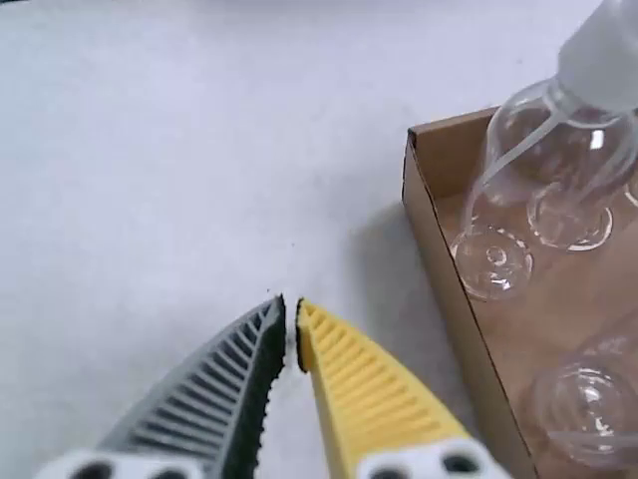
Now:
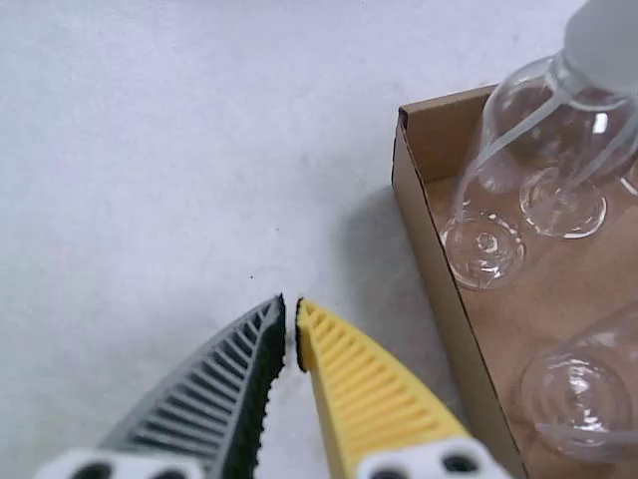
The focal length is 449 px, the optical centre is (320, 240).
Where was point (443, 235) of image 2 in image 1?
[453, 248]
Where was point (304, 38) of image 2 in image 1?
[316, 64]
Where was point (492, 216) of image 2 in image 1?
[501, 229]
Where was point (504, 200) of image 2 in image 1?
[512, 214]
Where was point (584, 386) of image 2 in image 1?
[595, 395]
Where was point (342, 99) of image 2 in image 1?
[353, 120]
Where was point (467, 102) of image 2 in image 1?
[472, 122]
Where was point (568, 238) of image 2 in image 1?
[576, 250]
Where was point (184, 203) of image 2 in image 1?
[204, 221]
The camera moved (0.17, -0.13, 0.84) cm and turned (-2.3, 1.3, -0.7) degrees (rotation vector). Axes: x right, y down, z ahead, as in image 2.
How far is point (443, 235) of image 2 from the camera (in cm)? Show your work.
Match in image 1: (453, 248)
Lens distortion: small
Without the rotation = (453, 248) rotated by (2.3, -1.3, 0.7) degrees = (442, 232)
Parallax in y = 232 − 235 = -3 px, too small to triangulate
Estimated depth ≈ 19.7 cm
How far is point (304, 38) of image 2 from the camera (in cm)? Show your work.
Match in image 1: (316, 64)
Lens distortion: small
Without the rotation = (316, 64) rotated by (2.3, -1.3, 0.7) degrees = (308, 43)
Parallax in y = 43 − 38 = 5 px, too small to triangulate
Estimated depth ≈ 26.0 cm
